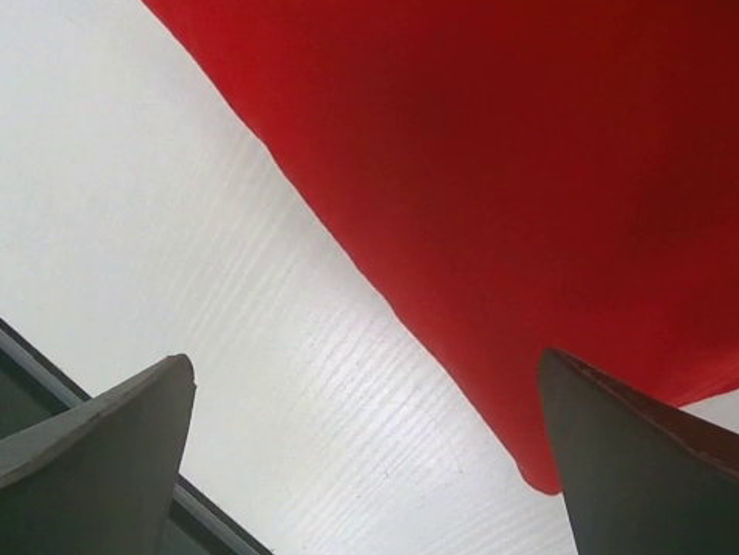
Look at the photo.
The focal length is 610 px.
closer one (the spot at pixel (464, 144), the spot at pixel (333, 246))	spot at pixel (464, 144)
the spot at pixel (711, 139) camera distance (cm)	14.8
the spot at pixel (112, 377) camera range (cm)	31.4
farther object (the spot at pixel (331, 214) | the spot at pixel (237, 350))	spot at pixel (237, 350)
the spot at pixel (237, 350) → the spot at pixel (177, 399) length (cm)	13.6
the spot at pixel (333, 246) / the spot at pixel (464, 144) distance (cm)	7.7
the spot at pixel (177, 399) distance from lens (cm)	13.5
